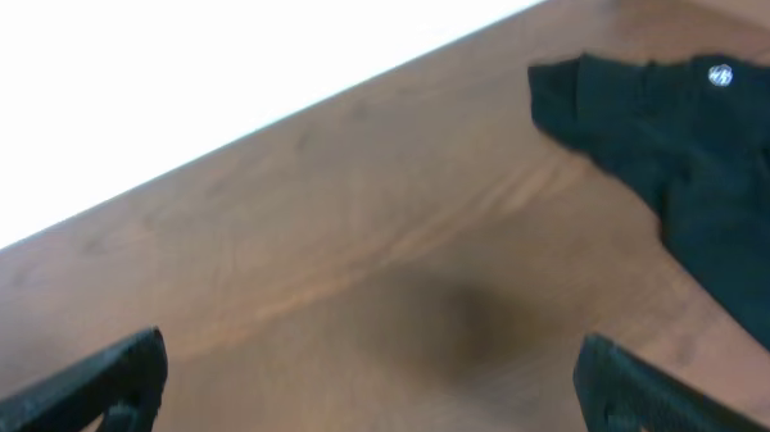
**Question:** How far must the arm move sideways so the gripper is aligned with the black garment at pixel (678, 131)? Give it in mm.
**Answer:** Estimate: 284 millimeters to the right.

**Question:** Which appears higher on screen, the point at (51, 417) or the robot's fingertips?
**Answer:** In the photo, the robot's fingertips appear higher than the point at (51, 417).

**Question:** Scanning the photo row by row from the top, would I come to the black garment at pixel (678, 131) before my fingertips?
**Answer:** Yes.

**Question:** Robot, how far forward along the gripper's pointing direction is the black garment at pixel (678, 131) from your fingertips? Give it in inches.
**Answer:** 12.3 inches ahead.

